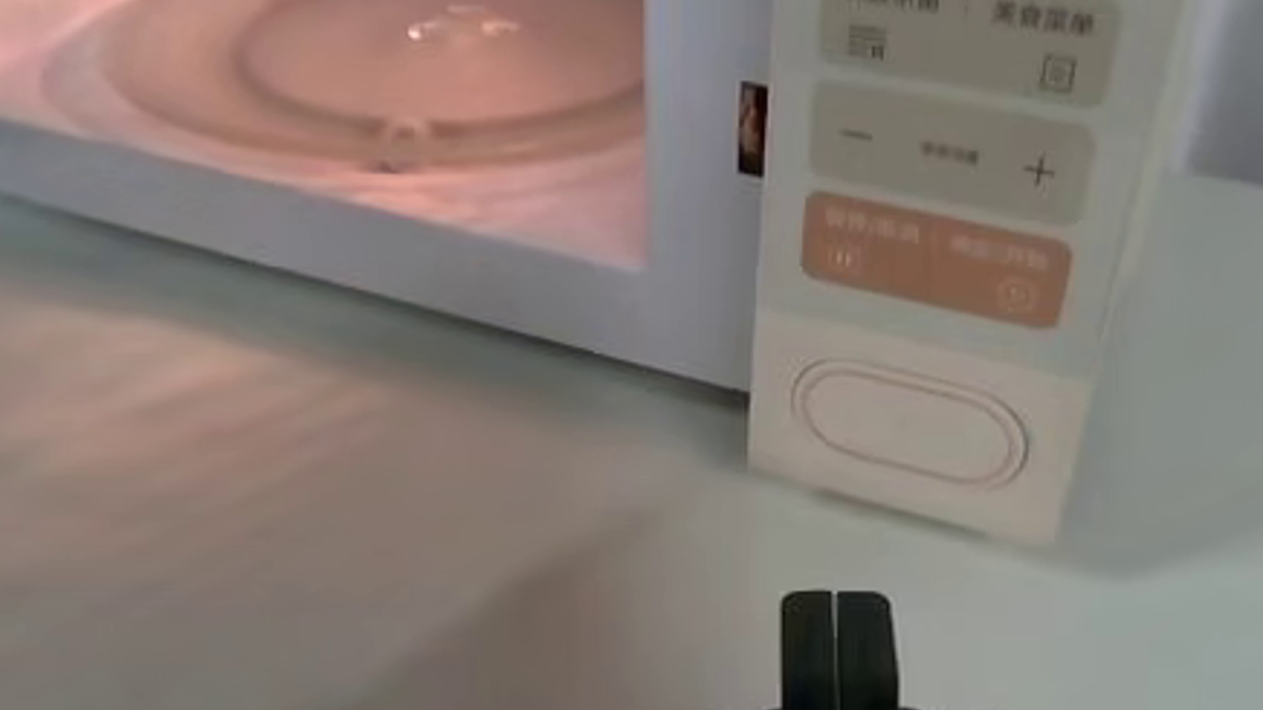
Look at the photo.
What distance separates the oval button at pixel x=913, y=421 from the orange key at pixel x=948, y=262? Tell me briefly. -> Roughly 1.8 in.
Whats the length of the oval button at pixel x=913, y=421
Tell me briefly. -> Estimated 2.2 in.
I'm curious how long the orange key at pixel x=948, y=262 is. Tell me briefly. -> It measures roughly 2.3 in.
